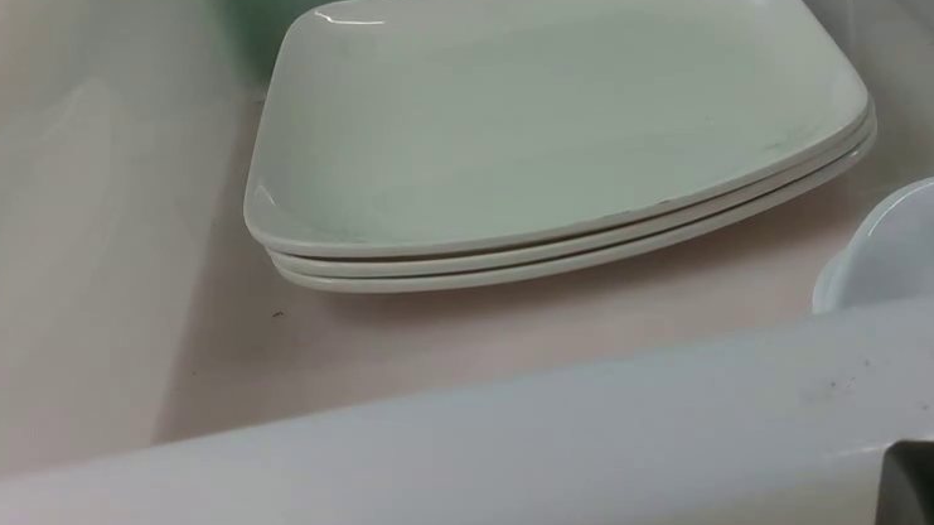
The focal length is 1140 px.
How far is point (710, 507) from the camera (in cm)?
13.9
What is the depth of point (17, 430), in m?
0.311
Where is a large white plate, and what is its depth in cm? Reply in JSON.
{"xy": [536, 106], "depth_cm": 48.9}
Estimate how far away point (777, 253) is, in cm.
40.1
